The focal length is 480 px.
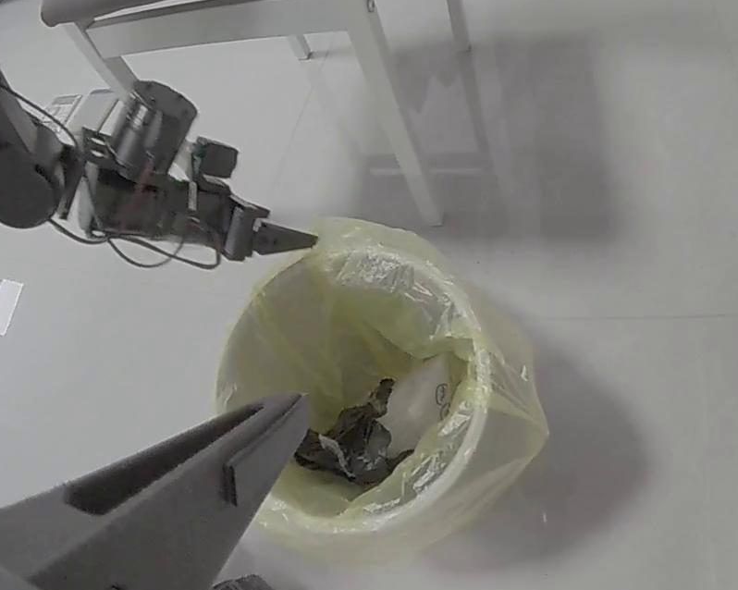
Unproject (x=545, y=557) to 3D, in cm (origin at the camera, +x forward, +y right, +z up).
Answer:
(50.0, 17.3, -30.0)

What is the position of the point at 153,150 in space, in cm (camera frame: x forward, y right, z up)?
(36.1, -16.9, 10.1)

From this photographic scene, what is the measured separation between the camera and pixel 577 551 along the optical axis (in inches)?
19.26

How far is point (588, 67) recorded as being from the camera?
701 mm

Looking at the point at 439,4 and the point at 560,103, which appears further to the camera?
the point at 439,4

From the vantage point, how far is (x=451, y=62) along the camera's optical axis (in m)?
0.796

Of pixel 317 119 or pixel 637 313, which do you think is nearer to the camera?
pixel 637 313

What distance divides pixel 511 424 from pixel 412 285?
0.443 feet

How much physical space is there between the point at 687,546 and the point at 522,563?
183mm

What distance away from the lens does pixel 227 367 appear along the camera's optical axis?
43.0 cm

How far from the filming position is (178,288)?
79.1 centimetres

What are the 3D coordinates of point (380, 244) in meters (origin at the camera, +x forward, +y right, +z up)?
(0.423, 0.009, 0.043)

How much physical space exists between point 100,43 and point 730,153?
85.4 cm

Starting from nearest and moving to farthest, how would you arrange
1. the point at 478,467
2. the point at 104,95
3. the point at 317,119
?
the point at 478,467, the point at 317,119, the point at 104,95

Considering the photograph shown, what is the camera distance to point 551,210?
24.95 inches

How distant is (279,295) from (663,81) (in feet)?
2.258

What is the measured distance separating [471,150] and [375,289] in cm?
39.0

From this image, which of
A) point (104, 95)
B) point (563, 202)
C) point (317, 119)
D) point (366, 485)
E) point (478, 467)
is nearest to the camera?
point (478, 467)

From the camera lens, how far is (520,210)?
65.0cm

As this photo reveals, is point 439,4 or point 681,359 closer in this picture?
point 681,359

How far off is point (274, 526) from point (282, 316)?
0.175m

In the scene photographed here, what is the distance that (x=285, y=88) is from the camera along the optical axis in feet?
2.950

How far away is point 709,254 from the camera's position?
53.2 cm
